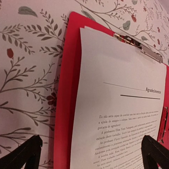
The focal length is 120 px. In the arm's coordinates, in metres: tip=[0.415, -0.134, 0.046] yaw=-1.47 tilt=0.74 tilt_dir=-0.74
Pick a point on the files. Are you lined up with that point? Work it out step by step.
Files: at (120, 105)
Spot straight below the gripper: (73, 131)
Gap right in the picture ≈ 0.072 m
Gap up in the picture ≈ 0.022 m
Picture right, in the arm's axes = (cos(yaw), sin(yaw)) = (cos(-1.47), sin(-1.47)) = (0.101, -0.995)
Picture up, in the arm's axes = (-sin(yaw), cos(yaw)) = (0.995, 0.101)
Move = gap right × picture right + gap up × picture up = 0.072 × (0.101, -0.995) + 0.022 × (0.995, 0.101) = (0.029, -0.069) m
Target = tip + move = (0.415, -0.134) + (0.029, -0.069) = (0.444, -0.203) m
Distance to move = √(0.029² + (-0.069)²) = 0.075 m
Lined up (within 0.02 m)? 0.075 ≥ 0.02, so no
